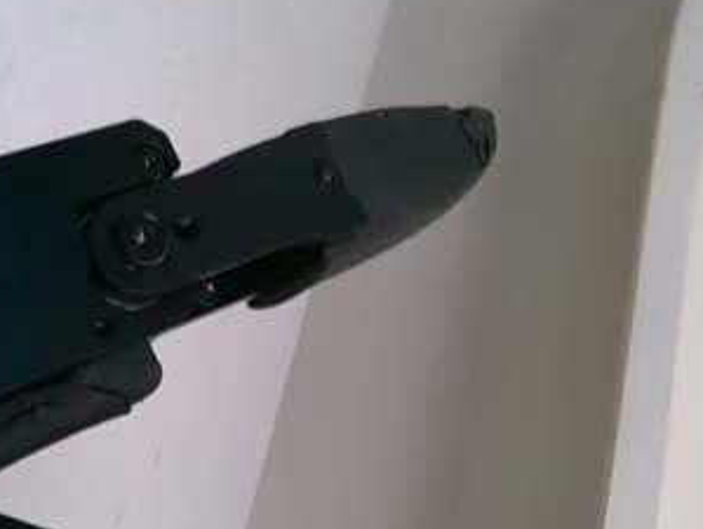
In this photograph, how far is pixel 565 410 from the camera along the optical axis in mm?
770

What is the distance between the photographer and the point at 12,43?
0.360m

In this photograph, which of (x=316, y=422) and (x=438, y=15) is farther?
(x=438, y=15)

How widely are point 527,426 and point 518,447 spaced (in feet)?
0.066

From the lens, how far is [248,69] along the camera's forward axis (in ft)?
2.054

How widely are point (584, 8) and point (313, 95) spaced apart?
1.140ft

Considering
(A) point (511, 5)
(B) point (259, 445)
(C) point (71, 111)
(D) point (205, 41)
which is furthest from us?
(A) point (511, 5)

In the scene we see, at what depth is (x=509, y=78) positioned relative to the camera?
946 millimetres

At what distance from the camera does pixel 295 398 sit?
781mm

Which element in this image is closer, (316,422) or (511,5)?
(316,422)

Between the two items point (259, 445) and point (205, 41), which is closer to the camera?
point (205, 41)

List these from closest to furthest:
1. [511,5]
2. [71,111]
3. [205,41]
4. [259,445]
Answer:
[71,111]
[205,41]
[259,445]
[511,5]

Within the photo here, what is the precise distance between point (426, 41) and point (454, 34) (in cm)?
2.8

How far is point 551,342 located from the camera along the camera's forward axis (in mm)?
801

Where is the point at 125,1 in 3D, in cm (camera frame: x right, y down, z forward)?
(-11.0, -12.6, 45.4)

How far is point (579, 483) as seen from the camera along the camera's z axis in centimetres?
73.9

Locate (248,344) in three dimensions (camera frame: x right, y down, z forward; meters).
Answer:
(-0.078, 0.060, 0.689)

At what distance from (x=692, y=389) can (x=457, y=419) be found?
184mm

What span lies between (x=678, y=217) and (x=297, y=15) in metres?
0.333

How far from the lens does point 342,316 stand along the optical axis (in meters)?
0.819

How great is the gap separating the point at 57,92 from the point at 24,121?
29 millimetres

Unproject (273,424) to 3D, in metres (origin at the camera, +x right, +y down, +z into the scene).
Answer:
(-0.066, 0.135, 0.771)

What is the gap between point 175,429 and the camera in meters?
0.567
